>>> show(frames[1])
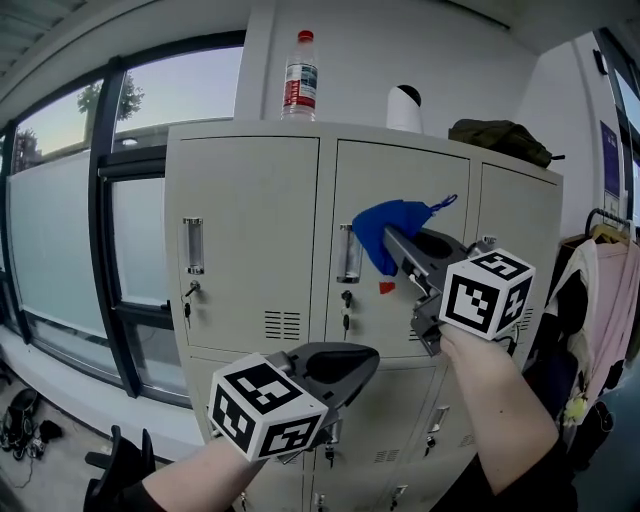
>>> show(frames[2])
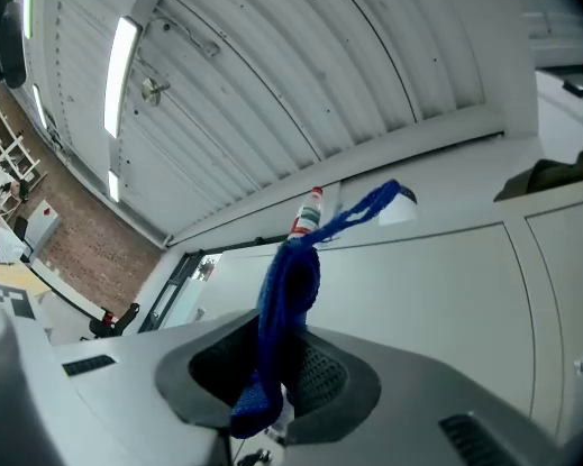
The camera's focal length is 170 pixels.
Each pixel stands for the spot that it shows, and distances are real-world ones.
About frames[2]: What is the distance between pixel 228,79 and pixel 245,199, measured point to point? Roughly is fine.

Roughly 1182 mm.

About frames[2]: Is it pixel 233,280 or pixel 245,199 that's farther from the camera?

Pixel 245,199.

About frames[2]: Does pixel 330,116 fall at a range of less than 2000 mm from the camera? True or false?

True.

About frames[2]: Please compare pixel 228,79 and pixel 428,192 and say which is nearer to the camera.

Pixel 428,192.

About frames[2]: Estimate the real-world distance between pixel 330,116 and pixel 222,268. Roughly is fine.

Roughly 1139 mm.

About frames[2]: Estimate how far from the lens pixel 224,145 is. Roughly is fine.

Roughly 1358 mm.

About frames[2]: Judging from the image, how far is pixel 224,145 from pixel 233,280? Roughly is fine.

Roughly 1427 mm.

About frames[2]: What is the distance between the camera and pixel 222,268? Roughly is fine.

Roughly 421 mm.

